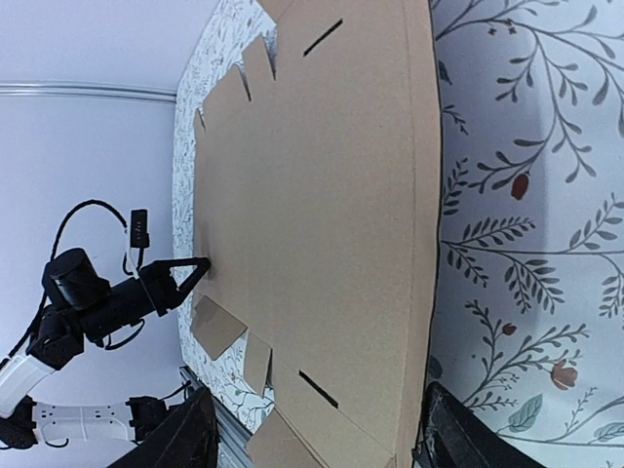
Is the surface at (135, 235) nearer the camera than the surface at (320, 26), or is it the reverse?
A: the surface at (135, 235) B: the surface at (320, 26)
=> B
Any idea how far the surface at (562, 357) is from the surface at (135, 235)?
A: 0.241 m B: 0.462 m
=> B
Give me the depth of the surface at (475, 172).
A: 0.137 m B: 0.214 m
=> A
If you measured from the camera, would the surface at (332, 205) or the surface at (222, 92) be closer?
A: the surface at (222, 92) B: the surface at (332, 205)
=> B
